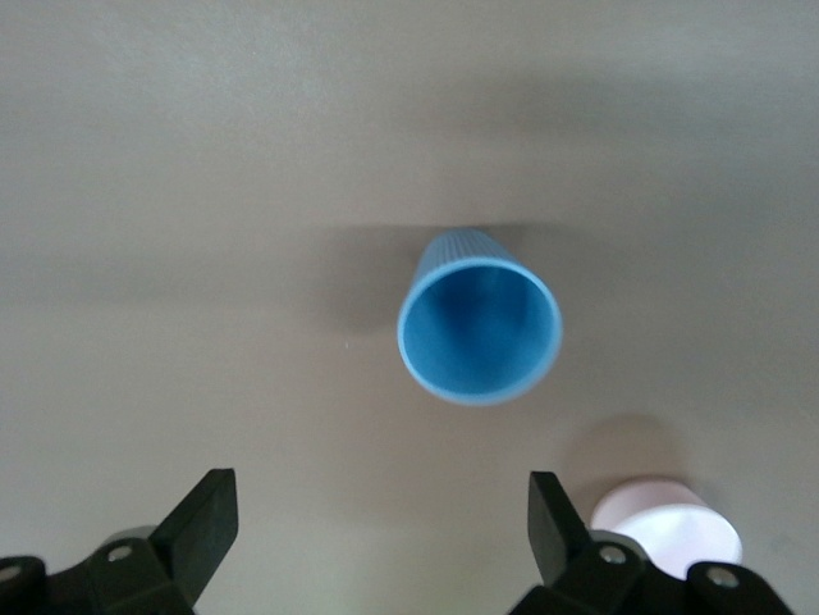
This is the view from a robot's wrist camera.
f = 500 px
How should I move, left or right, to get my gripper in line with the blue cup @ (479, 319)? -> right
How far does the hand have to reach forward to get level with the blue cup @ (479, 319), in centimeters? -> 19.5 cm
